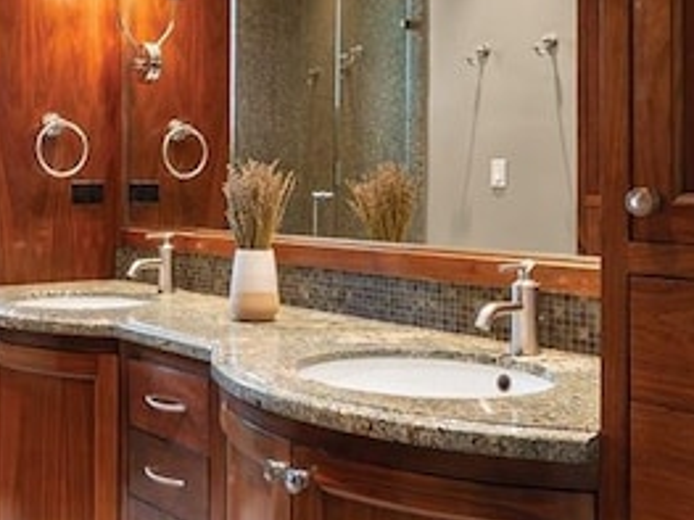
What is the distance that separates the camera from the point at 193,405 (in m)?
2.00

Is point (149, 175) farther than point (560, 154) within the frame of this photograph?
Yes

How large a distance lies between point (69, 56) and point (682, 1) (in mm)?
2219

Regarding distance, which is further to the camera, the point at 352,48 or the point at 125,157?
the point at 125,157

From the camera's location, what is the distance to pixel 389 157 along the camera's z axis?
2.31 metres

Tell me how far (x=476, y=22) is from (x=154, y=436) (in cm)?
117

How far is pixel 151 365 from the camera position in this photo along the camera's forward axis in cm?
212

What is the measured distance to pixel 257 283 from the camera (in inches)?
89.8

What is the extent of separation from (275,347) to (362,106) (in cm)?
73

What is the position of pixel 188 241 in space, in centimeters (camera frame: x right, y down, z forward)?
(-49, -6, 287)

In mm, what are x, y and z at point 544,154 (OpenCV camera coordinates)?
(388, -218, 2001)

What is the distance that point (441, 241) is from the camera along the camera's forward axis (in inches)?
86.2

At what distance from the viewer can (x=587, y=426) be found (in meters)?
1.39

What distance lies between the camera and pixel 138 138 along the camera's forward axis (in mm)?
3051

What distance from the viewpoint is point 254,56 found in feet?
8.80

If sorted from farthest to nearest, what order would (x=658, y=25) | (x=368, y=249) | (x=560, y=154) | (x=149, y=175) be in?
1. (x=149, y=175)
2. (x=368, y=249)
3. (x=560, y=154)
4. (x=658, y=25)

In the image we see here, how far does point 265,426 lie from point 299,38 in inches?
50.5

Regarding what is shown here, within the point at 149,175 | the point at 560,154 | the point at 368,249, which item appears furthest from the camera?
the point at 149,175

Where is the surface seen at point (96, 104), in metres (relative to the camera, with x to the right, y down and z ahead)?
(-0.85, -0.53, 3.06)

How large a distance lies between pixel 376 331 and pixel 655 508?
3.06 feet

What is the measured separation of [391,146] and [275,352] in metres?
0.67

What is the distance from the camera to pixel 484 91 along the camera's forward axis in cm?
209

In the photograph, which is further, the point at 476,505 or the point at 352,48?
the point at 352,48
